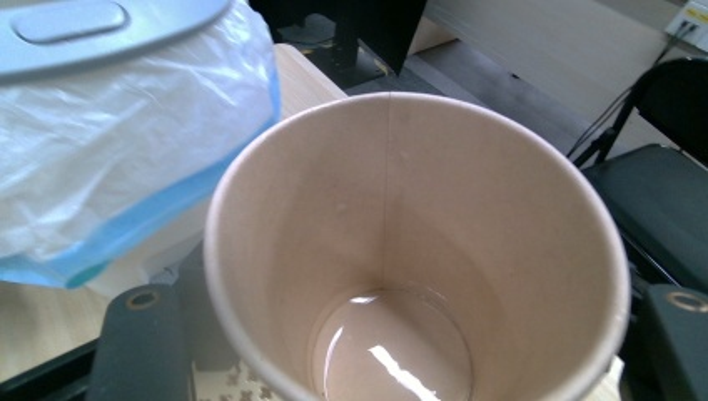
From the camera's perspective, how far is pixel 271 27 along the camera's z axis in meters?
1.572

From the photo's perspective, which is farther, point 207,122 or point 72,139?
point 207,122

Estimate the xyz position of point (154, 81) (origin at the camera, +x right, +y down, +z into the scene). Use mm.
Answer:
(-95, -56, 171)

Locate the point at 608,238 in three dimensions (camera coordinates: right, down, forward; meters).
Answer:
(0.049, 0.007, 0.069)

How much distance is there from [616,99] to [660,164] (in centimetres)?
42.0

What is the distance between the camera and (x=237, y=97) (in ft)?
0.662

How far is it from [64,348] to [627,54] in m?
1.505

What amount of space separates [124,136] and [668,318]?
20.3 cm

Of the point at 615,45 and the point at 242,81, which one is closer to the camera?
the point at 242,81

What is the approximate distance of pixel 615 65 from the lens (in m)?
1.175

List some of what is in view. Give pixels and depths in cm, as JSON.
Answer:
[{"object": "tan paper cup", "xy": [418, 251], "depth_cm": 14.8}, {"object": "thin blue-edged bag", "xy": [126, 159], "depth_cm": 17.8}]

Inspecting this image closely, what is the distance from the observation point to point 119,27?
0.522 ft

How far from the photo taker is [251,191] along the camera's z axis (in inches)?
3.26

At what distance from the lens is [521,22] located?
135.2 centimetres

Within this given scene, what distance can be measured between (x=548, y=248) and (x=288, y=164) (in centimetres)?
6.7

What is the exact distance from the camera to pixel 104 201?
0.183 m

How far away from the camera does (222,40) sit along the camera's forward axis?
0.191 metres

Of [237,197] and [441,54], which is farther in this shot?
[441,54]
